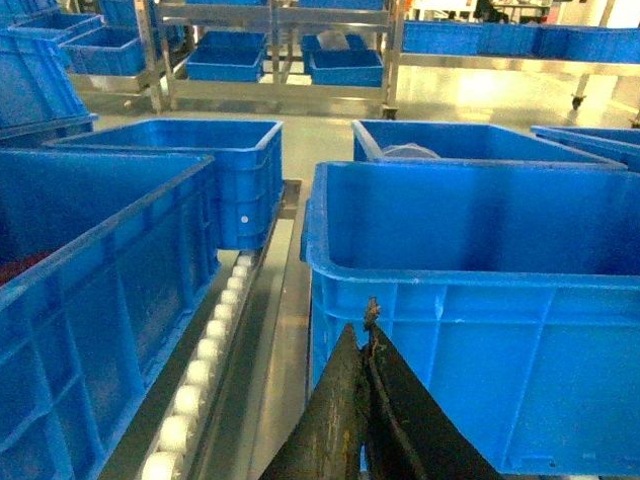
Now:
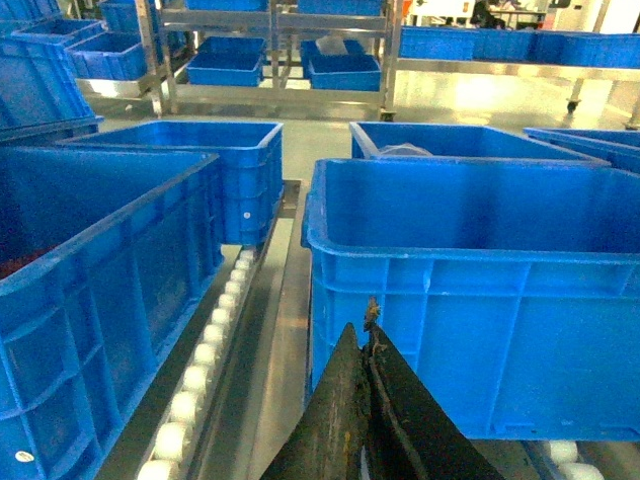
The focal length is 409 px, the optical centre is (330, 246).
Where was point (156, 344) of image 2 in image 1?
[145, 363]
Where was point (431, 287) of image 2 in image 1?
[444, 313]
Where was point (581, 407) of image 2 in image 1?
[605, 440]
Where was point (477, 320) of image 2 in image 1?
[493, 349]
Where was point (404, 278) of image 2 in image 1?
[414, 304]
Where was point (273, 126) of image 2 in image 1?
[273, 124]
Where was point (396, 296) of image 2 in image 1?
[405, 323]
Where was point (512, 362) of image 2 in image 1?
[531, 393]
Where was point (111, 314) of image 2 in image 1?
[93, 338]
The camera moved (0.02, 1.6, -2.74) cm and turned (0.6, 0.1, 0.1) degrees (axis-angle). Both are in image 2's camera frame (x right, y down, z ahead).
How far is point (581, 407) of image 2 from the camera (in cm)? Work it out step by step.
Same point in image 1: (605, 440)
Lens distortion: small
Without the rotation = (605, 440) rotated by (-0.6, -0.1, -0.1) degrees = (606, 445)
Disparity in y = 445 - 407 = 38 px
Pixels from centre = 445 - 246 = 199 px
Depth = (focal length * move down - pixels from centre * move ahead) / disparity = (409 * 1.6 - 199 * (-2.74)) / 38 = (654.4 - (-545.26)) / 38 = 1199.66 / 38 = 31.6 cm
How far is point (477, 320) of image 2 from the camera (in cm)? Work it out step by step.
Same point in image 1: (493, 349)
Lens distortion: small
Without the rotation = (493, 349) rotated by (-0.6, -0.1, -0.1) degrees = (493, 353)
Disparity in y = 353 - 320 = 33 px
Pixels from centre = 353 - 246 = 107 px
Depth = (focal length * move down - pixels from centre * move ahead) / disparity = (409 * 1.6 - 107 * (-2.74)) / 33 = (654.4 - (-293.18)) / 33 = 947.58 / 33 = 28.7 cm
